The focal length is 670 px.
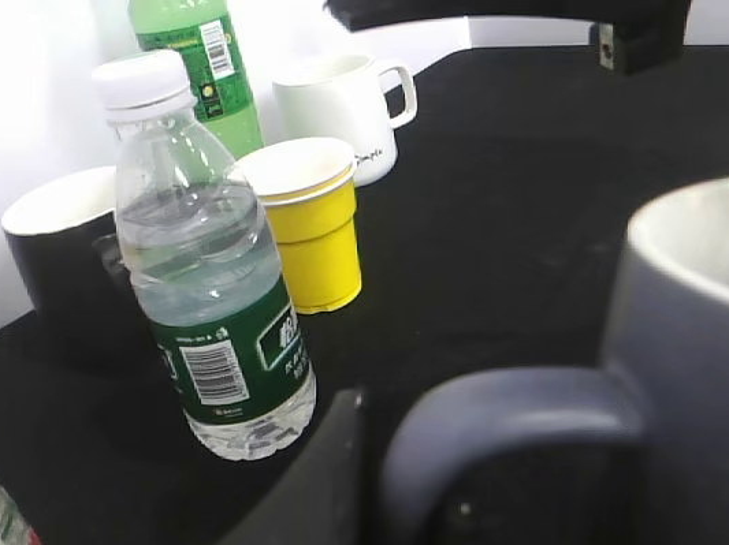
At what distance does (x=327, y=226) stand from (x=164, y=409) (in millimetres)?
124

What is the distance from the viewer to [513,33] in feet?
2.60

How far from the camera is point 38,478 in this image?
31.0 centimetres

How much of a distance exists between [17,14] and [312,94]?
7.88 inches

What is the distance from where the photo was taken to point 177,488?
0.29 meters

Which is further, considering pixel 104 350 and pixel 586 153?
pixel 586 153

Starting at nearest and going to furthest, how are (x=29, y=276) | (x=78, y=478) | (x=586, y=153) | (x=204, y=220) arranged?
(x=204, y=220) < (x=78, y=478) < (x=29, y=276) < (x=586, y=153)

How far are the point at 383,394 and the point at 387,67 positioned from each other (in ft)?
1.08

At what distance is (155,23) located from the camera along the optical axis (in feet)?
1.37

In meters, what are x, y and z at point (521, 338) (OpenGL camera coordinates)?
(0.079, -0.033, -0.336)

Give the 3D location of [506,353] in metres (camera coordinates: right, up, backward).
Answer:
(0.070, -0.040, -0.329)

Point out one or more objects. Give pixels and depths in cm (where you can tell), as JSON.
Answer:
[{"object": "water bottle", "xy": [211, 286]}, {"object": "black mug", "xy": [62, 257], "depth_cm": 34.5}, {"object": "yellow paper cup", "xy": [308, 223], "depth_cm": 35.8}, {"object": "white mug", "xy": [342, 112], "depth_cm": 52.0}]

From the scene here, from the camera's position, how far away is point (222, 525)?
0.27 meters

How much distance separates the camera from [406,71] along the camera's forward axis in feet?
1.85

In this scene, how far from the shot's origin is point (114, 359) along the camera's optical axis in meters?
0.37

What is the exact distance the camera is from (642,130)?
52.3 centimetres

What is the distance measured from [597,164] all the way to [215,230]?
13.05 inches

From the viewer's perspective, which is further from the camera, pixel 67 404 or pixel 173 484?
pixel 67 404
